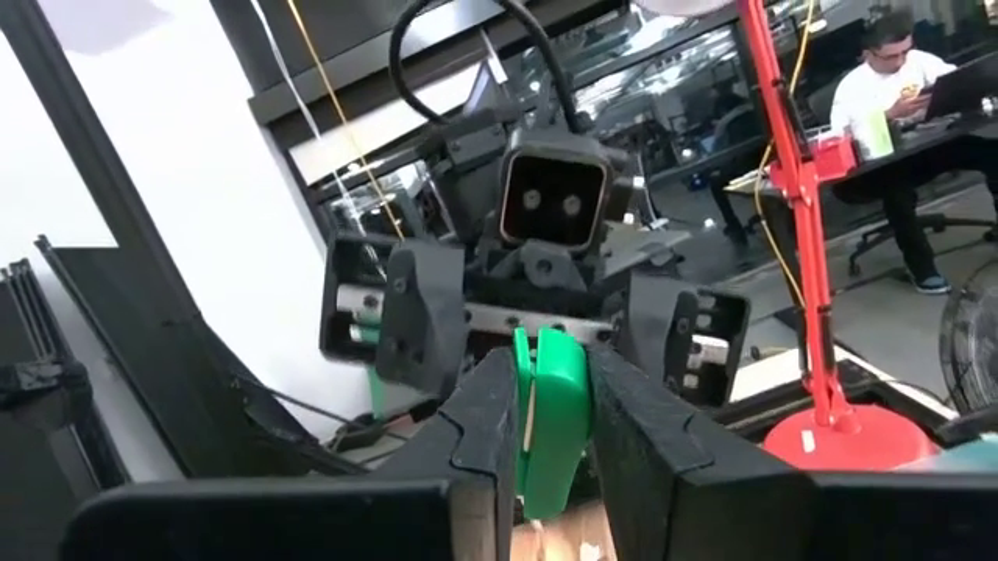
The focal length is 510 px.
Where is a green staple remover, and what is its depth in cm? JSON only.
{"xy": [552, 376], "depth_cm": 9.4}
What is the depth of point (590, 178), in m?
0.227
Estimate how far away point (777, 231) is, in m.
2.433
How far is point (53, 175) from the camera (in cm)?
257.2
